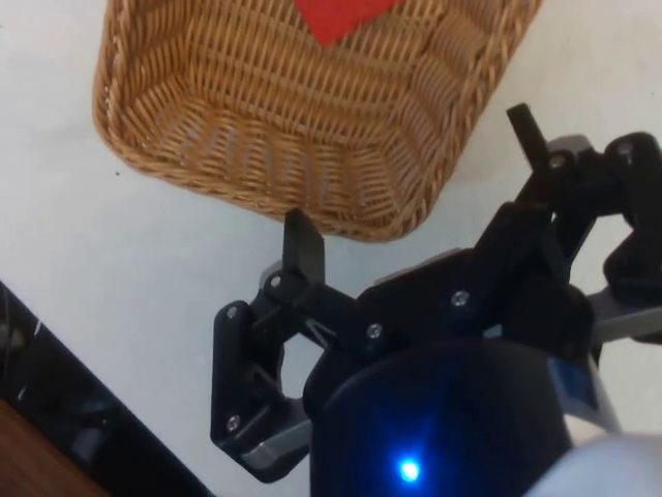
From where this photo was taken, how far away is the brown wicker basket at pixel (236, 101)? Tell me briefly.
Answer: Around 37.6 cm.
